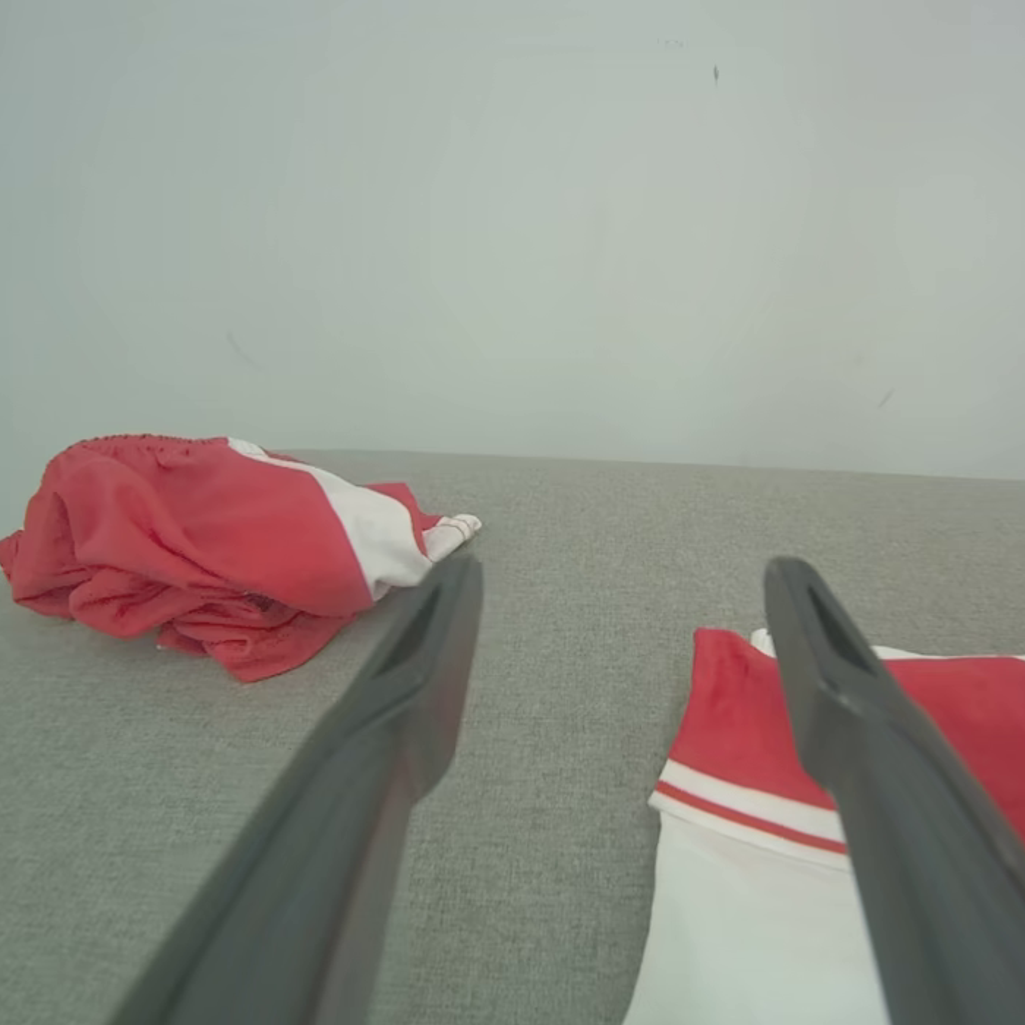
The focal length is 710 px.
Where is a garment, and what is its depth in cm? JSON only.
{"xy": [195, 539], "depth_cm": 26.7}
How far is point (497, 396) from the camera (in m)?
0.64
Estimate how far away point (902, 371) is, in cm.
62.2
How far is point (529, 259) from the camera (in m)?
0.58
